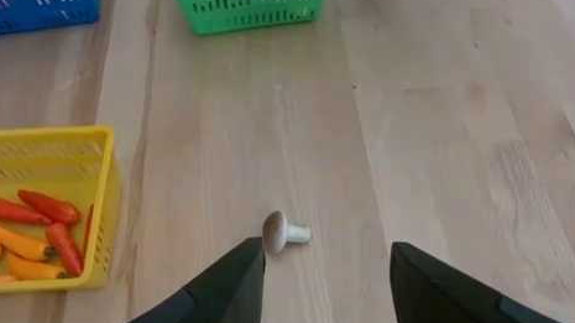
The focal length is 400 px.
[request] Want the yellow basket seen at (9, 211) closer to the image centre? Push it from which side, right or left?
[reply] left
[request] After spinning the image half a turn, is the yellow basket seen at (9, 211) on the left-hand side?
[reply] no
